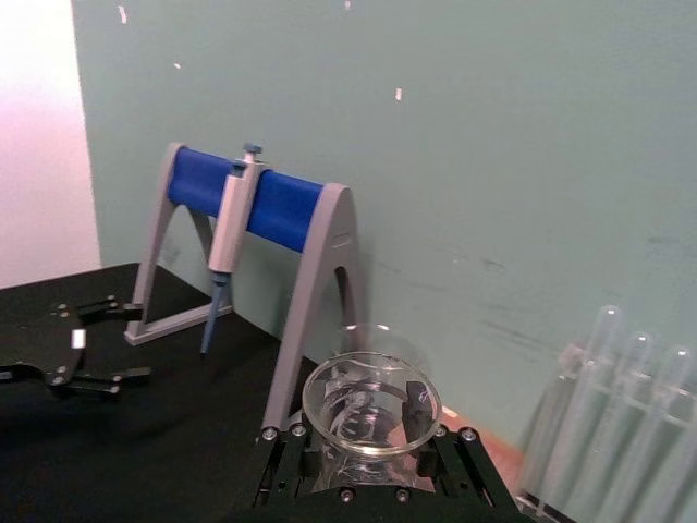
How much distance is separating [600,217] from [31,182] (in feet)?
3.51

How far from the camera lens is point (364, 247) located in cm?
50.9

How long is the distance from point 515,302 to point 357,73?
289mm

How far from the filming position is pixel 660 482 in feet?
1.15

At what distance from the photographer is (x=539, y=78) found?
13.67 inches

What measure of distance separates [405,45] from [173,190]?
13.17 inches

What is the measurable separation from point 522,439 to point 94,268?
1064mm

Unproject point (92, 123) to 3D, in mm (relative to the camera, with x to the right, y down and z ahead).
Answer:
(-563, -307, 944)

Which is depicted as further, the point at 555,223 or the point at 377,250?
the point at 377,250

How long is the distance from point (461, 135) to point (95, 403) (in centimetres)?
48.5

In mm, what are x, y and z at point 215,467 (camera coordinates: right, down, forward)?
(-128, 202, 417)

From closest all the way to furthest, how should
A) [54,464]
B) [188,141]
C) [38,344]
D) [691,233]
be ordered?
[691,233]
[38,344]
[54,464]
[188,141]

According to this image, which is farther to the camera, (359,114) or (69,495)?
(359,114)

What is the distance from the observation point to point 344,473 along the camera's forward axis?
13.5 centimetres

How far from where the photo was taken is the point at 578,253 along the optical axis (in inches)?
14.01

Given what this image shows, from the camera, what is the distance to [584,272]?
35.6 centimetres

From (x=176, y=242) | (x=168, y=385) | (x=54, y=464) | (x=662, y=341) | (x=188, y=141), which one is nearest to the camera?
(x=662, y=341)

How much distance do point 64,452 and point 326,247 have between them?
324 mm

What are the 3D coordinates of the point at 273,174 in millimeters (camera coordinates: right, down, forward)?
(-75, -91, 451)

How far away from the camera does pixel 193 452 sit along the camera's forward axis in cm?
43.1

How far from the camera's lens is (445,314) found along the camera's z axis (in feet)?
1.49

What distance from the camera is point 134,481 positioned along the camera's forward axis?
393mm

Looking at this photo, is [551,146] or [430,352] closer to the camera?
[551,146]
